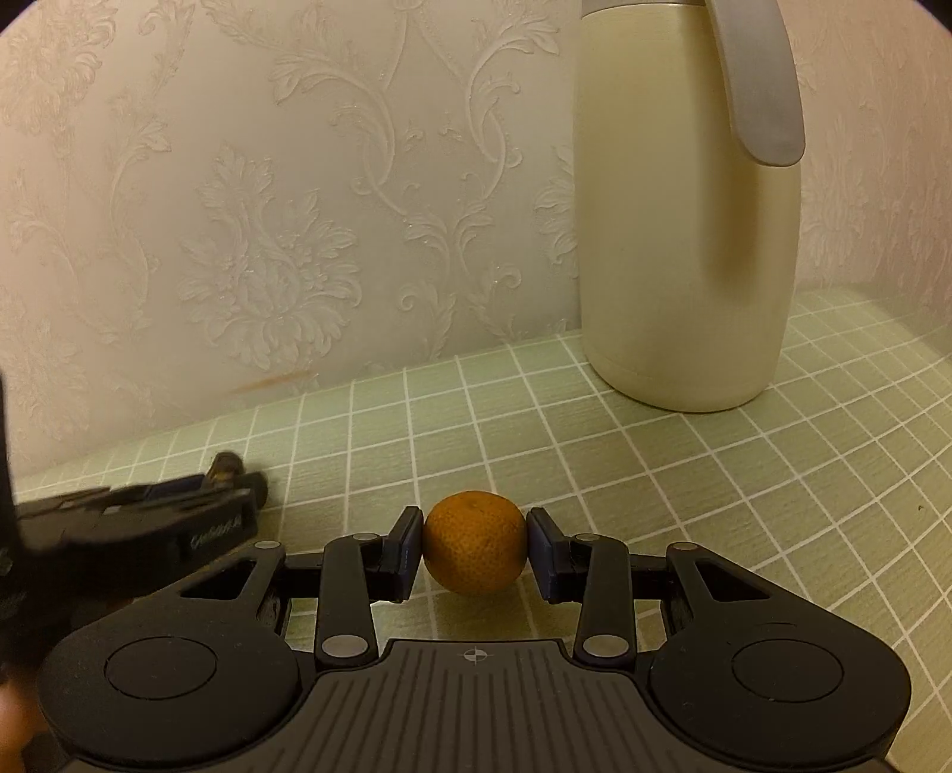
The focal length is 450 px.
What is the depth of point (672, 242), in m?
0.179
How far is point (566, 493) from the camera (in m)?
0.208
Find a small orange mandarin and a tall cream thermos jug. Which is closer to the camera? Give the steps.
Small orange mandarin: at (475, 550), depth ≈ 12.4 cm
Tall cream thermos jug: at (684, 238), depth ≈ 17.4 cm
Depths: 12.4 < 17.4
Closer: small orange mandarin
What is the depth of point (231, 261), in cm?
26.5
